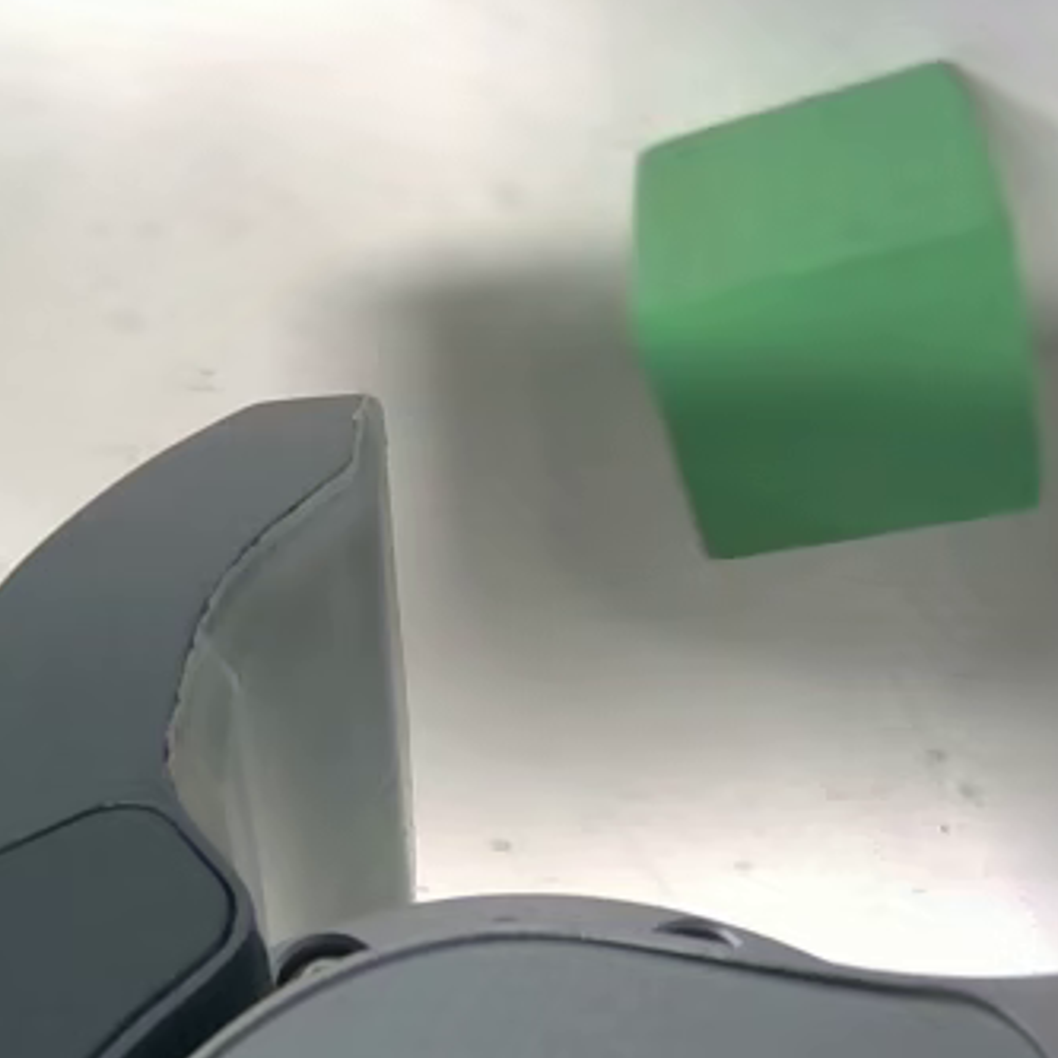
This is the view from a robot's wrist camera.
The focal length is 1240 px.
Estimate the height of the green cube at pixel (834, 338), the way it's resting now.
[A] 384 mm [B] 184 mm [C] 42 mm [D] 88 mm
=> [C]
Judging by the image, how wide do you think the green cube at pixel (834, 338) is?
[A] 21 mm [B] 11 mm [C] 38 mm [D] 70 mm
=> [C]
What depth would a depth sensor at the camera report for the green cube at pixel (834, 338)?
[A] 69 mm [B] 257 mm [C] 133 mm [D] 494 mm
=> [C]
